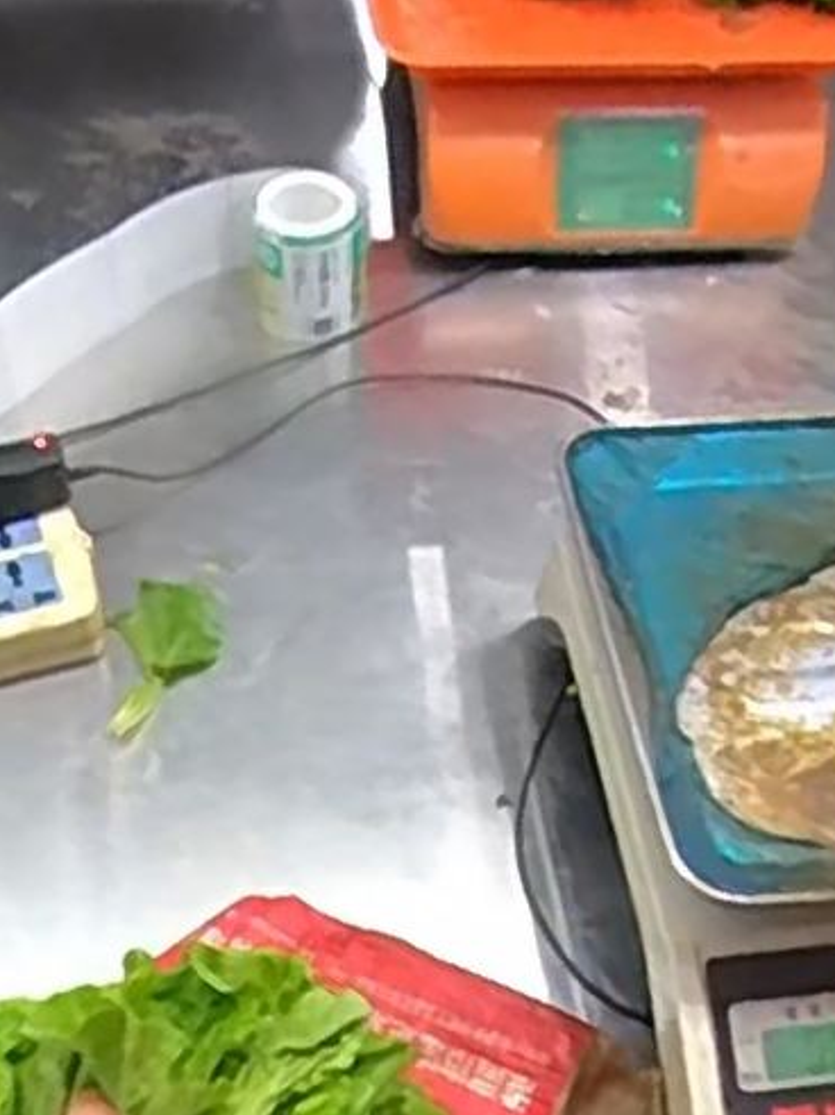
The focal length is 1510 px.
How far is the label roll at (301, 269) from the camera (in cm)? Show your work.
Edge pixels: (305, 169), (312, 346)
Physical size: about 9.9 cm
Apparent size = sqrt((312 - 305)^2 + (346 - 169)^2) = 177 px
Distance = focal length * physical size / apparent size = 1510 * 9.9 / 177 = 84.5 cm
